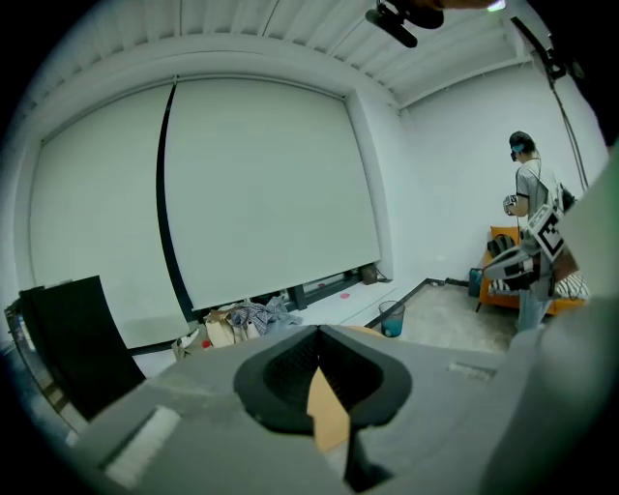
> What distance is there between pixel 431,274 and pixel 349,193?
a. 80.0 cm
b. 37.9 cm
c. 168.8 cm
c
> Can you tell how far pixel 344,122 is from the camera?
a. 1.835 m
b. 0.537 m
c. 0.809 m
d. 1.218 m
d
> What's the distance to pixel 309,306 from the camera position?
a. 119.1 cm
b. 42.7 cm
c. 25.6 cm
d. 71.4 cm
a
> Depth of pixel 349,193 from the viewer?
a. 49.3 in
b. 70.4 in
a
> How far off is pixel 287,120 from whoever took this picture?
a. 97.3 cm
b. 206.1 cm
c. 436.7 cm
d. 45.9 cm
a
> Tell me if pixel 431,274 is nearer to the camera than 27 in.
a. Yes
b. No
b
